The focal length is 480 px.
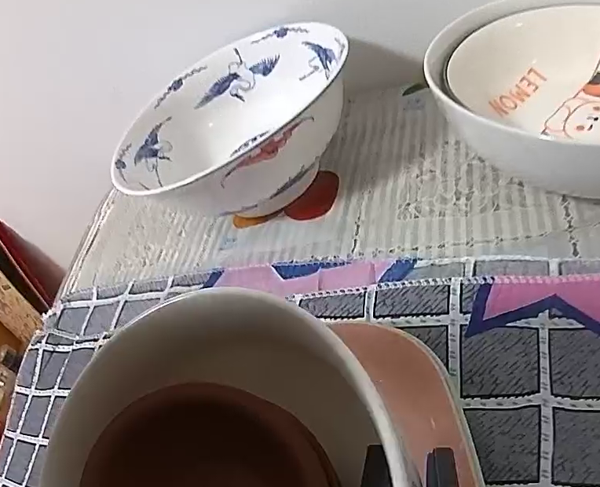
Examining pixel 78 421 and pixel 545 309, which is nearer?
pixel 78 421

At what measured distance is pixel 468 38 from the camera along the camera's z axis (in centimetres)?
29.1

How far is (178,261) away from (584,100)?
1.005ft

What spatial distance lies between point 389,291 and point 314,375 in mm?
122

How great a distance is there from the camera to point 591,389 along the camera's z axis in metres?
0.170

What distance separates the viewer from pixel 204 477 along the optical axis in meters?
0.120

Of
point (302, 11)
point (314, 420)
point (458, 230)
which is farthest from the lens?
point (302, 11)

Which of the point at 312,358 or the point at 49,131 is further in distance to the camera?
the point at 49,131

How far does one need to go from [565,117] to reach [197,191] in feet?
0.746

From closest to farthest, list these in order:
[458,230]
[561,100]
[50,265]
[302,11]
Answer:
[458,230] → [561,100] → [302,11] → [50,265]

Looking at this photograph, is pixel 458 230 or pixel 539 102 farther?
pixel 539 102

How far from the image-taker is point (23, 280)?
66.9 centimetres

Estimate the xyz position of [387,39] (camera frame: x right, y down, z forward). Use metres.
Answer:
(0.062, -0.167, 0.364)

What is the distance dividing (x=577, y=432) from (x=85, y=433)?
7.30 inches

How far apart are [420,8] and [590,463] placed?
0.330 metres

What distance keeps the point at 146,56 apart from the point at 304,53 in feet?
0.525

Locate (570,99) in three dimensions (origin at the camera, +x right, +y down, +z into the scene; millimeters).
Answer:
(172, -105, 278)

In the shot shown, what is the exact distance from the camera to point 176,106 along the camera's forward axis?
0.382m

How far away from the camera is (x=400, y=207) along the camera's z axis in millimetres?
290

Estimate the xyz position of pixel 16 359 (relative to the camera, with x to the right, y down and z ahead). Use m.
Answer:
(-0.401, 0.133, 0.576)

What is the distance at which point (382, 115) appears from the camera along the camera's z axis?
36.9 cm

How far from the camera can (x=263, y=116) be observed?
390 mm

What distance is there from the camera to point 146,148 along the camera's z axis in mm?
360
